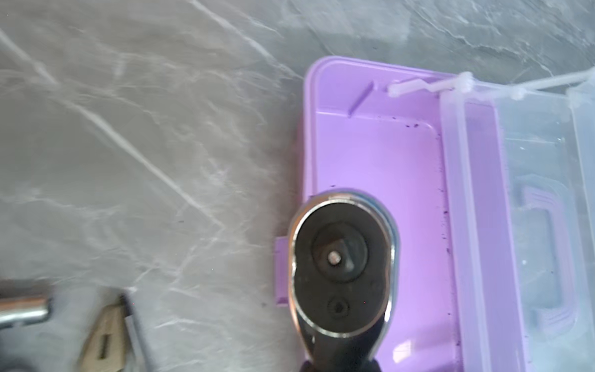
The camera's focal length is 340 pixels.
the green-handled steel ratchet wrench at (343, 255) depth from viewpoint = 8 cm.
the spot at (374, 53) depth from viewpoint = 32 cm.
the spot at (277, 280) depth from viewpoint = 24 cm.
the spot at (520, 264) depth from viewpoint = 31 cm.
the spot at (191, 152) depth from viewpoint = 27 cm.
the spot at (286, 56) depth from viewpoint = 30 cm.
